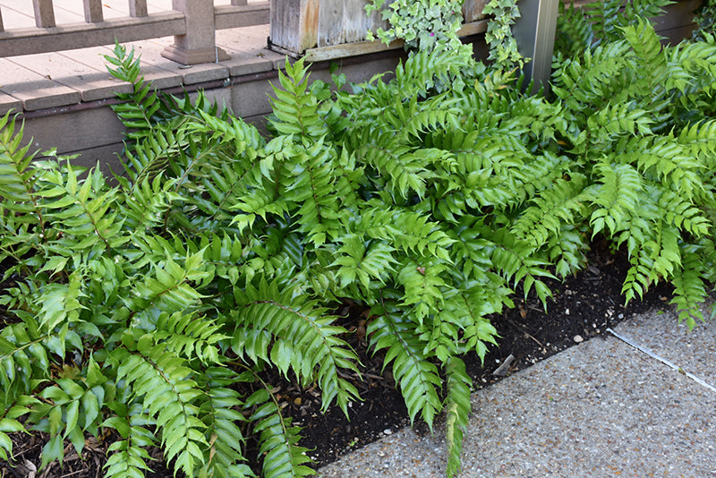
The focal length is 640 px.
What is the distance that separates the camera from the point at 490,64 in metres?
4.44

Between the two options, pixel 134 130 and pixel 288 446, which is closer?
pixel 288 446

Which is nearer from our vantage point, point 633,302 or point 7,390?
point 7,390

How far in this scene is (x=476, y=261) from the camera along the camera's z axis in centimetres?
302

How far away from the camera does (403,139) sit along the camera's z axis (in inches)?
119

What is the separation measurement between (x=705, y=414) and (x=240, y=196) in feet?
7.56

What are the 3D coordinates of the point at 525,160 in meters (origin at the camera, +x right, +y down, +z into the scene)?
(0.89, -0.42, 3.43)

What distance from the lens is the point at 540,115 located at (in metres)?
3.54

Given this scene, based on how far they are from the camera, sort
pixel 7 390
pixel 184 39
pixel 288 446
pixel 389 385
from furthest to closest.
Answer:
1. pixel 184 39
2. pixel 389 385
3. pixel 288 446
4. pixel 7 390

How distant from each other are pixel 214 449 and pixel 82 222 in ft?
3.26

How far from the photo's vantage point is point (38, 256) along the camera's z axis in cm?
272

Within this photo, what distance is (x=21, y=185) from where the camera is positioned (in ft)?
8.55

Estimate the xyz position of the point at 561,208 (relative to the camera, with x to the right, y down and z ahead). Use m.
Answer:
(0.99, -0.15, 3.12)

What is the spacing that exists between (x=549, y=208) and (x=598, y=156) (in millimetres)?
616

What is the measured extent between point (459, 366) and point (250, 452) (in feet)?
3.13

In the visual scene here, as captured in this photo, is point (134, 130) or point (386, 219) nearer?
point (386, 219)

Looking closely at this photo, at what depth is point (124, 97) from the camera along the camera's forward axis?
317 cm

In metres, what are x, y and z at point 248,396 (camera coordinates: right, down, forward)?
(-0.47, 0.67, 2.74)

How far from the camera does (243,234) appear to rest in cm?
290

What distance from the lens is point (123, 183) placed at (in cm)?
289

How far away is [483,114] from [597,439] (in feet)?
5.59

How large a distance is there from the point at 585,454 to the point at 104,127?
9.03 feet

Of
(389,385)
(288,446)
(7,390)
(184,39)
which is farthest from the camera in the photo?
(184,39)
